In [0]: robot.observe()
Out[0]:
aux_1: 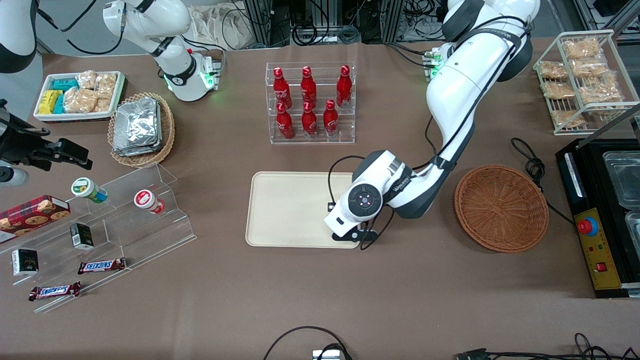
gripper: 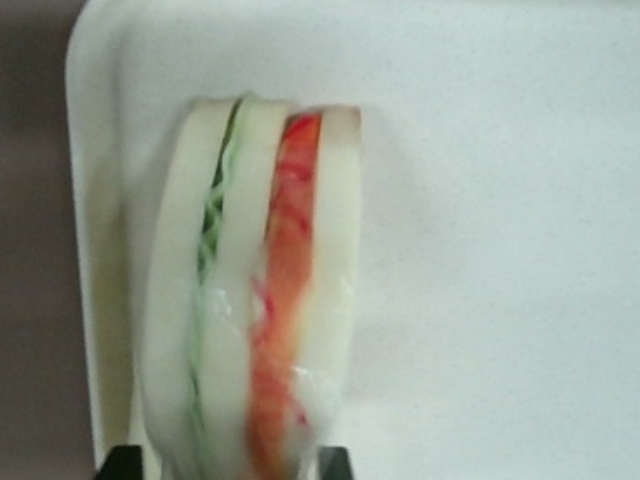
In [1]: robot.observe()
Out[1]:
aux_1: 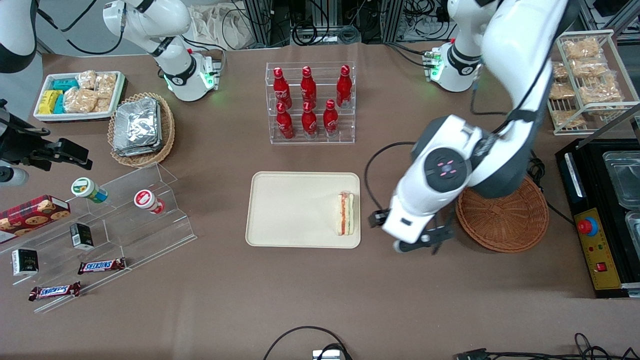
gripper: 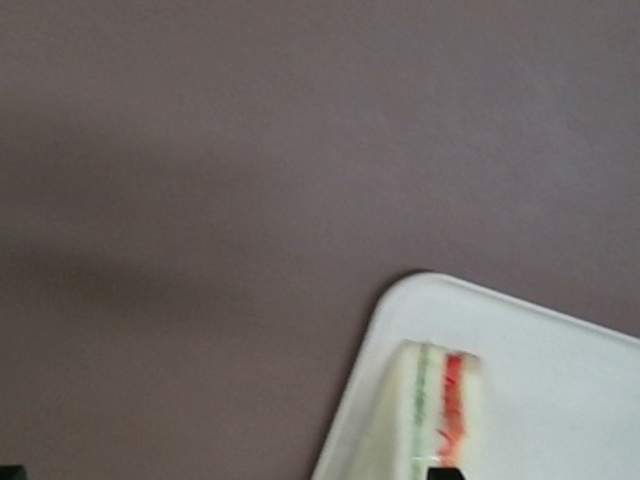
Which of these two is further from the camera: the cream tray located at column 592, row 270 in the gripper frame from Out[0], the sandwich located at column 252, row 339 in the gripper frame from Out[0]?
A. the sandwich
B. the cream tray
B. the cream tray
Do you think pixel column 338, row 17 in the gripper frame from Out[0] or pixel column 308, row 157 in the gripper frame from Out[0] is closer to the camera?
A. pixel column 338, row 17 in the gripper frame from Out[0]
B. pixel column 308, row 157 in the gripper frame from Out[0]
B. pixel column 308, row 157 in the gripper frame from Out[0]
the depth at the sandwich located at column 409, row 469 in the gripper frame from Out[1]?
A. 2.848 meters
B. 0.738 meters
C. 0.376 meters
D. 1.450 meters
C. 0.376 meters
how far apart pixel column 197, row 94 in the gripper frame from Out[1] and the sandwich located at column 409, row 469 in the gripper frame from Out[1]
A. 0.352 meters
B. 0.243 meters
B. 0.243 meters
